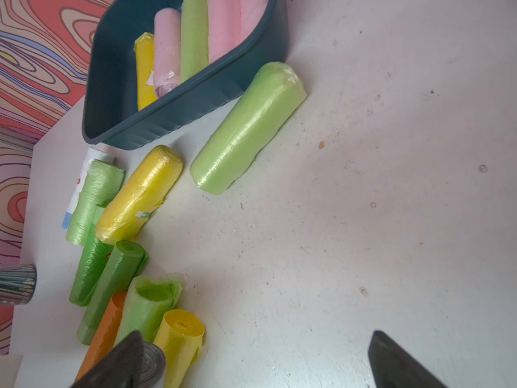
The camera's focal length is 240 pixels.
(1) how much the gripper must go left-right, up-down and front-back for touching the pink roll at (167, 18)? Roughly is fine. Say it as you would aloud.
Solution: left by fourteen centimetres; up by seventeen centimetres; forward by thirty-seven centimetres
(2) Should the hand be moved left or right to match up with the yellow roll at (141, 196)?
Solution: left
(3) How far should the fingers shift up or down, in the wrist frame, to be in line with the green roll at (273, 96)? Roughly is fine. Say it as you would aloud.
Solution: up by eight centimetres
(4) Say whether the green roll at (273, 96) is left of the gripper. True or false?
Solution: false
